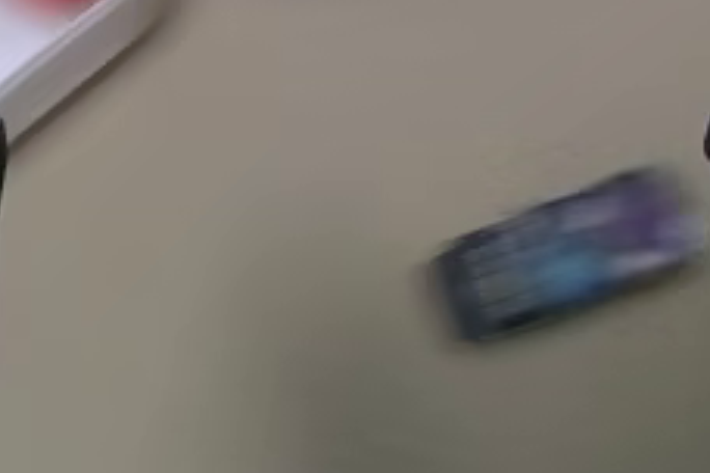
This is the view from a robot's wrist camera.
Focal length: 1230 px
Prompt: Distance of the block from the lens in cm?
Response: 18.8 cm

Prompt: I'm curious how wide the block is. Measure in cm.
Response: 1.8 cm

